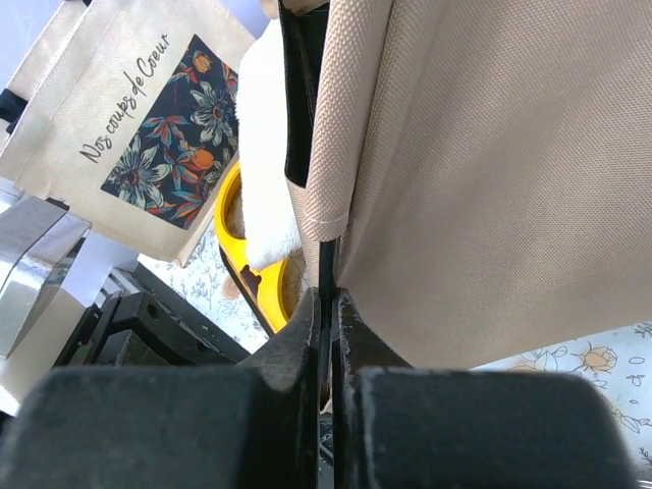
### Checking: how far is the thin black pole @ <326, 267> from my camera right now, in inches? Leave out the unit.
5.1

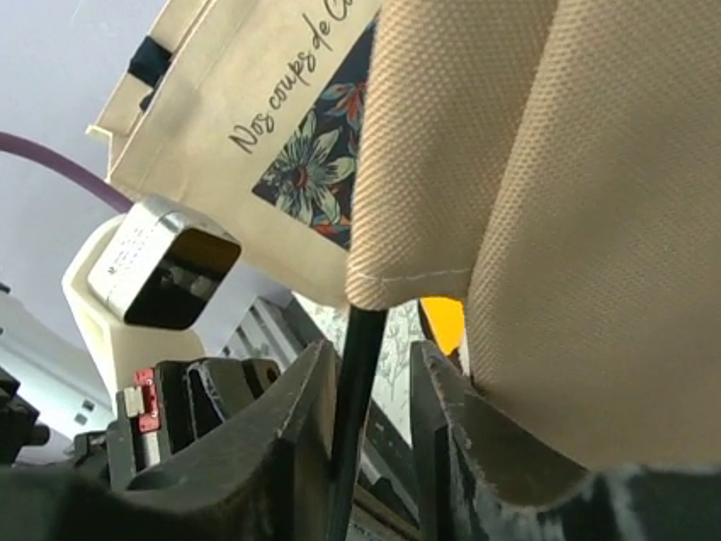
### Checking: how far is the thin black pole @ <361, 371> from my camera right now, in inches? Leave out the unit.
5.4

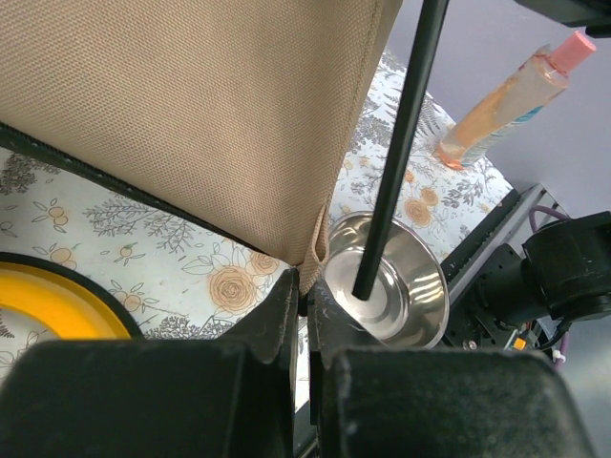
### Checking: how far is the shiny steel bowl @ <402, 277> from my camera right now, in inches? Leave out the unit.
15.2

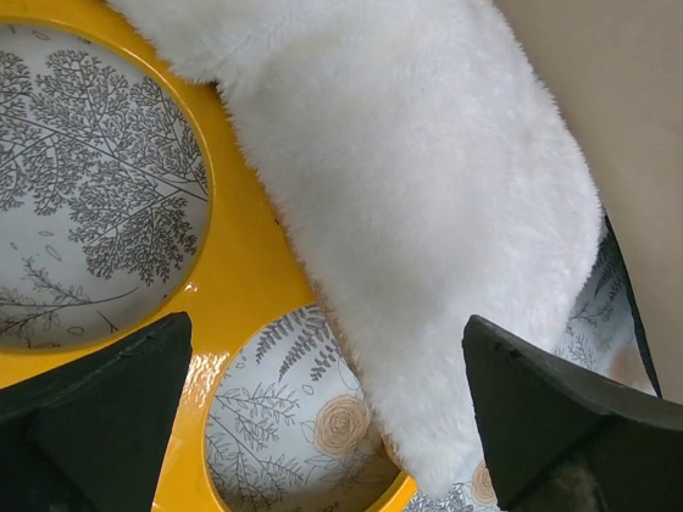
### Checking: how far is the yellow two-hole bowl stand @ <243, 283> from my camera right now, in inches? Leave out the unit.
8.6

